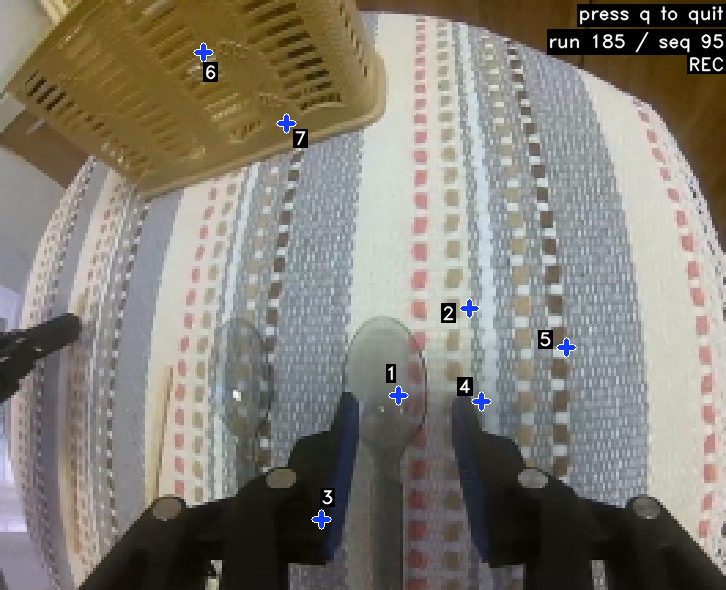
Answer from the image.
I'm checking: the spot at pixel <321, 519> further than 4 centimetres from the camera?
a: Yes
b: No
a
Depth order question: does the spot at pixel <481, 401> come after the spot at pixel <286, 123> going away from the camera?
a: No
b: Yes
a
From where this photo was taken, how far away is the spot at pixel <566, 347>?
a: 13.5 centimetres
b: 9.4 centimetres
a
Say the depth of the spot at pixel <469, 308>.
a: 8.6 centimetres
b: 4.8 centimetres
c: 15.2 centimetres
c
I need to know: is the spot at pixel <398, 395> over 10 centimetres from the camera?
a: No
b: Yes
b
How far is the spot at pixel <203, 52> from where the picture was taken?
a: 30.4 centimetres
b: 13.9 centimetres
b
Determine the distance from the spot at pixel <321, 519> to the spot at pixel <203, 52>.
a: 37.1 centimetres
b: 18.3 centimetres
b
